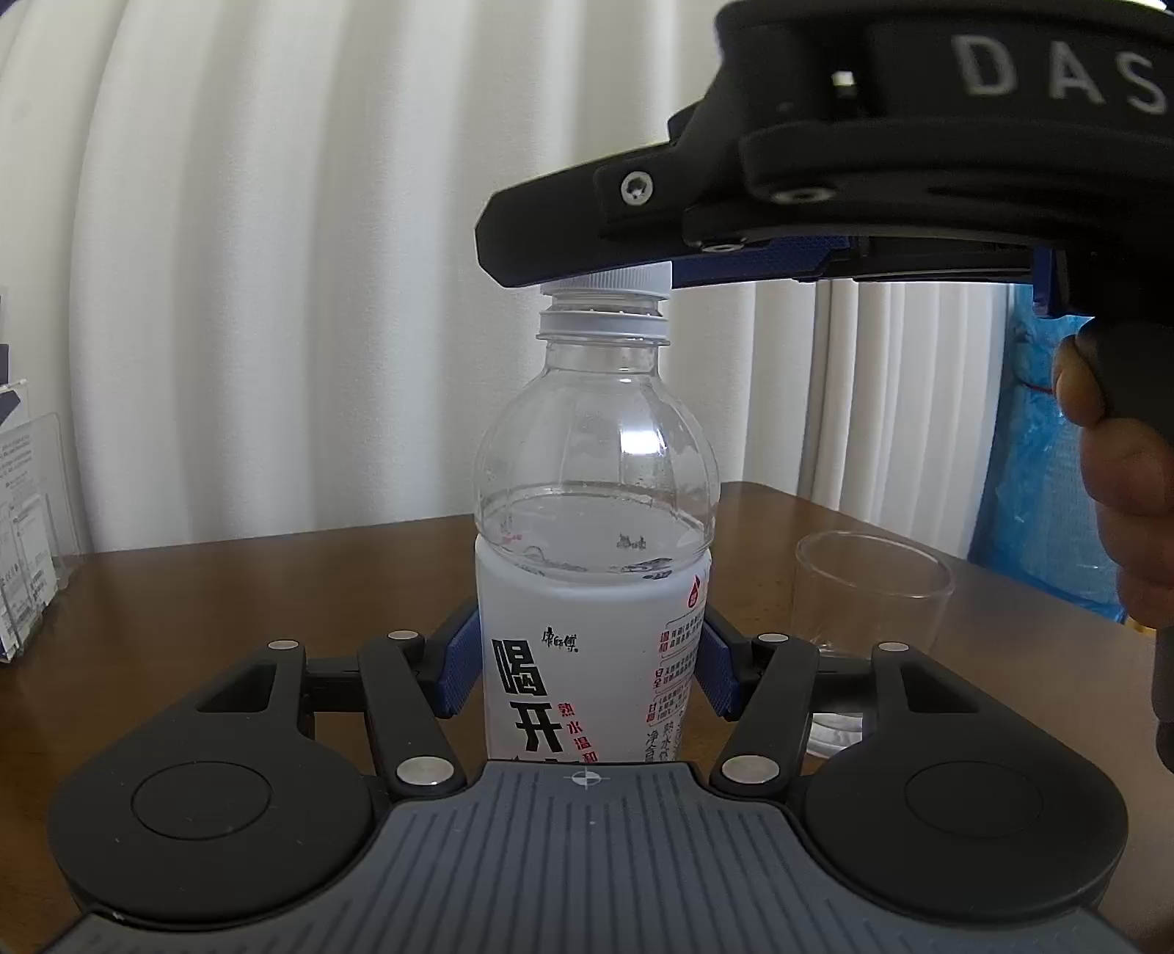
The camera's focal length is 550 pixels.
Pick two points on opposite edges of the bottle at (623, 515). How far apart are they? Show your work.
Actual size ≈ 5.2 cm
Endpoints: (475, 517), (715, 514)
Size in the image = √((715 − 475)² + (517 − 514)²) = 240 px
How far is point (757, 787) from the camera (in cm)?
6.1
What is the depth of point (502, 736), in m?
0.125
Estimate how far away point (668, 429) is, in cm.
10.9
